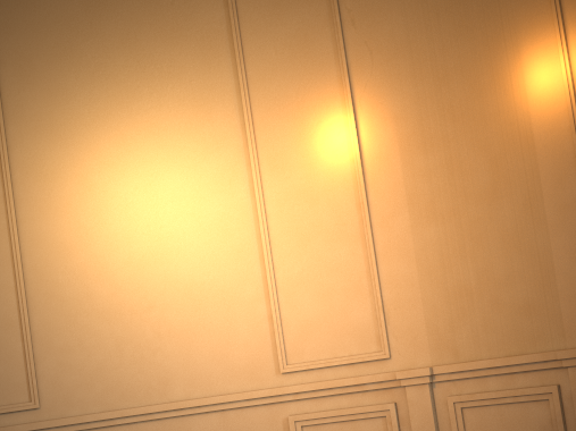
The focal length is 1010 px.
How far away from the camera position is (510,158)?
551 cm

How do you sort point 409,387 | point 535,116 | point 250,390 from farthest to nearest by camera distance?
point 250,390 > point 409,387 > point 535,116

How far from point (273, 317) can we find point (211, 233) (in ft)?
2.18

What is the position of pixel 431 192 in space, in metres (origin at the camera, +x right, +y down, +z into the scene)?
(0.82, -0.13, 5.82)

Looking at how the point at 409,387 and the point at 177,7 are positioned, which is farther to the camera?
the point at 177,7

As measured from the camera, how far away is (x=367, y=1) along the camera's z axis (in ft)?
20.1

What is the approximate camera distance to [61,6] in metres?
6.61

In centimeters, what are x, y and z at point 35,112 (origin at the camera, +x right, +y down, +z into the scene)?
(-159, -64, 649)

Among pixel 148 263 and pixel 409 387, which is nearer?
pixel 409 387

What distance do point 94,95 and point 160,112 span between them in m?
0.44

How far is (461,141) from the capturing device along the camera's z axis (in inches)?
225

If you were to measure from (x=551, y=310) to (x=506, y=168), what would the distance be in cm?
82

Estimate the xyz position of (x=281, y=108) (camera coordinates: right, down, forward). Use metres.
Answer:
(-0.04, -0.66, 6.31)

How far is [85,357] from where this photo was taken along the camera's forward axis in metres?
6.27

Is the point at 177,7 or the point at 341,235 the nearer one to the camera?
the point at 341,235

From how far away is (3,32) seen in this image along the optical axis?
6.55 metres

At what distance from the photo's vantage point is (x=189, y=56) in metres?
6.51

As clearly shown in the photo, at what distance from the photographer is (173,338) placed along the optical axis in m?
6.28

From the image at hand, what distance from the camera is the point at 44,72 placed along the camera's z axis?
6.54 m

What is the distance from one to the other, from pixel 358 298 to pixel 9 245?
7.21 feet

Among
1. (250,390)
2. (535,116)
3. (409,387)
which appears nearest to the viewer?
(535,116)

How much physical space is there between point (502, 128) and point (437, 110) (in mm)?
435

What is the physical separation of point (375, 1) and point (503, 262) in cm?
175
